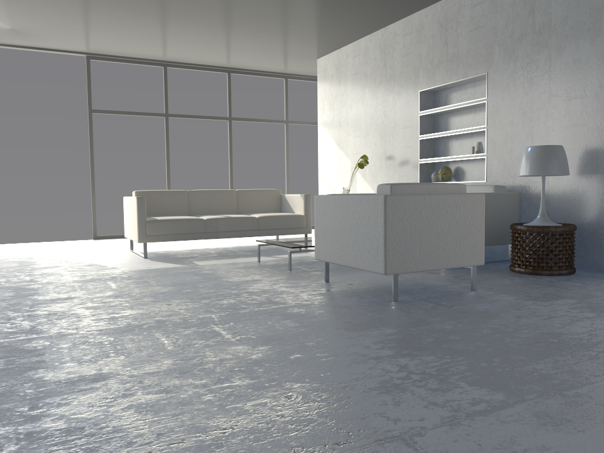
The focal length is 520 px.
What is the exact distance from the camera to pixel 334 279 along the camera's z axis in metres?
3.65

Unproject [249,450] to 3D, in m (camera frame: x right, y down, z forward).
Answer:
(-0.13, 0.53, 1.25)

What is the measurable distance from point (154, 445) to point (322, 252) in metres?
2.25

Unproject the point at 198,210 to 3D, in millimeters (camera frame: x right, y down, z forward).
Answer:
(-1152, -174, 5819)

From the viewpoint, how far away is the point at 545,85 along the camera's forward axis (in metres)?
4.20

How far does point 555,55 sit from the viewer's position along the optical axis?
13.5 ft

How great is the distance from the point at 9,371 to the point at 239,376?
0.81 meters

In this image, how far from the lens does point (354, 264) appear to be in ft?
10.2

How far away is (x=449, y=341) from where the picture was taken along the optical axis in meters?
2.12

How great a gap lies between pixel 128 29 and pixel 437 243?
4693 mm

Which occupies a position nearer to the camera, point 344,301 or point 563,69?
point 344,301

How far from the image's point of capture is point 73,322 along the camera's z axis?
99.6 inches

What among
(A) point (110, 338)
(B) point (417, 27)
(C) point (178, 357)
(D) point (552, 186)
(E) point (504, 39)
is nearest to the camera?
(C) point (178, 357)

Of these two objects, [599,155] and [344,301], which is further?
[599,155]

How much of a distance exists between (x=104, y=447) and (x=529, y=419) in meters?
1.09

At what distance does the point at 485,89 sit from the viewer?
5.03 m

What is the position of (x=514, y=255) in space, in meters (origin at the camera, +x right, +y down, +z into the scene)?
(1.59, 0.22, 3.90)

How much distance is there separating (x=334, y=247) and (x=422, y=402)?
183 centimetres

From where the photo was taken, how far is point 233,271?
413 centimetres

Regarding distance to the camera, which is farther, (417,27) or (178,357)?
(417,27)

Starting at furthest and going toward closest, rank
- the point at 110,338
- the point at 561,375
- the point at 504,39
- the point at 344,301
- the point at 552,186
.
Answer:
the point at 504,39 → the point at 552,186 → the point at 344,301 → the point at 110,338 → the point at 561,375

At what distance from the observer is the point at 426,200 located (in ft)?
9.67

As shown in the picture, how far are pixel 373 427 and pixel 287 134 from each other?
7355mm
